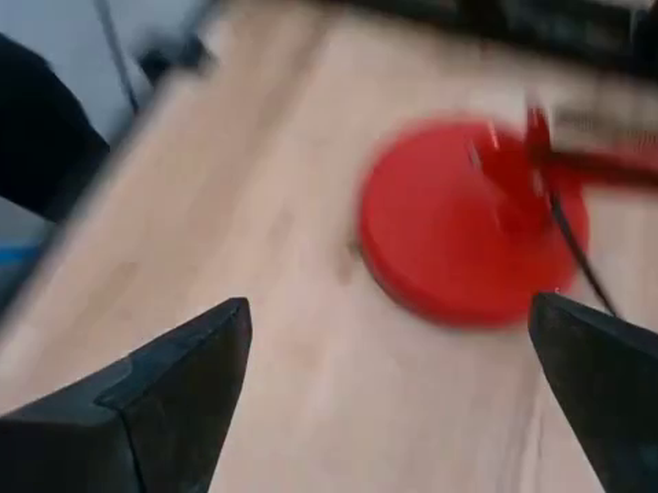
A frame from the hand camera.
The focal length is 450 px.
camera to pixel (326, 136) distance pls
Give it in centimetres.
31.2 centimeters.

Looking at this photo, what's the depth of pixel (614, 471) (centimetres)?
7.6 centimeters.

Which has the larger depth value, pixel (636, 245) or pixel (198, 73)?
Pixel (198, 73).

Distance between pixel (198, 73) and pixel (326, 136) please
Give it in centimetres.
11.5 centimeters.

